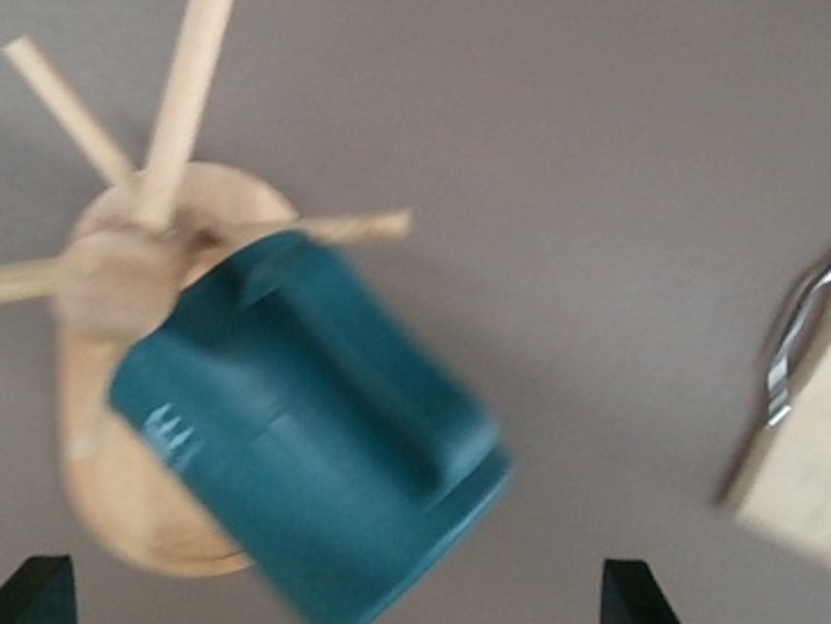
**Tell me the distance from the viewpoint to the cup near (309, 431).**
approximately 231 mm

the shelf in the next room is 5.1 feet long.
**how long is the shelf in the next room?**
the shelf in the next room is 5.1 feet long.

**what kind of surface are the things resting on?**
they're on a plain, smooth grey-brown surface.

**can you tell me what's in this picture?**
a teal mug is next to a wooden stand with pegs sticking out, with part of a light wooden object with a shiny metal piece at the right edge and dark gripper tips at the bottom.

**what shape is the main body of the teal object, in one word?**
cylindrical

